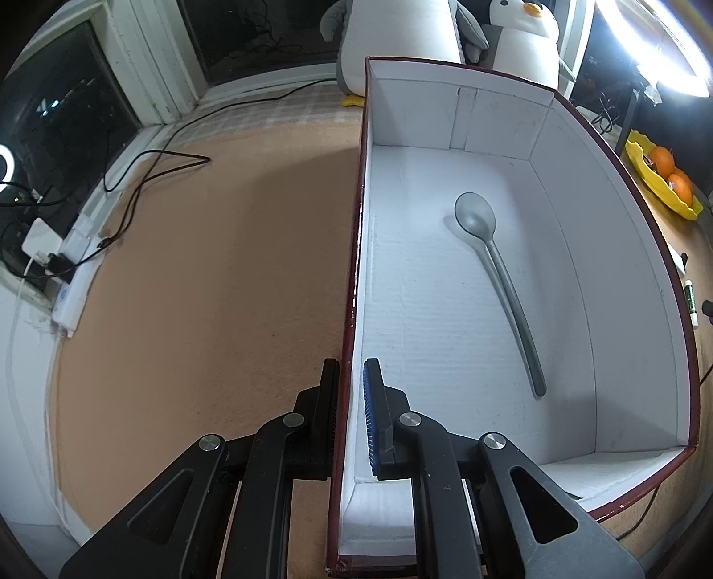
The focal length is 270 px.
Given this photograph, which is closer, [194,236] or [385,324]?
[385,324]

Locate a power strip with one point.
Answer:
[71, 290]

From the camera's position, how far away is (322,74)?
35.0 cm

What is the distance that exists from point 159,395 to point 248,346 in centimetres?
9.1

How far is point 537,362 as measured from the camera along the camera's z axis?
153mm

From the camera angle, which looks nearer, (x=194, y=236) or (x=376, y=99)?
(x=376, y=99)

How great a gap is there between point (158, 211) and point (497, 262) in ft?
1.151

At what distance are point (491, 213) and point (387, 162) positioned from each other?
4.36 inches

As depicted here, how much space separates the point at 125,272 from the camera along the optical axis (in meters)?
0.220

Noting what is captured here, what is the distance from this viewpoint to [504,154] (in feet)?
0.790

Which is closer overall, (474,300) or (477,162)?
(474,300)

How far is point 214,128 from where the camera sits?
322 millimetres

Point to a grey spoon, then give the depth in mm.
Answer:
(514, 298), 175 mm

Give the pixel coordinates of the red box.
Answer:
(354, 285)

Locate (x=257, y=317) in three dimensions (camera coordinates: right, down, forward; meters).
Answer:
(-0.068, 0.015, 0.188)

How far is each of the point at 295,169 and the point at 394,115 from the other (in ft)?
0.368

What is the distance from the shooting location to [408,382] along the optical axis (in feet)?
0.525

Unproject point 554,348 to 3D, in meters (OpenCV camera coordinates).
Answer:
(0.148, 0.038, 0.158)

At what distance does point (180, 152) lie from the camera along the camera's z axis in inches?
12.01

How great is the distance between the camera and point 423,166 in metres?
0.237
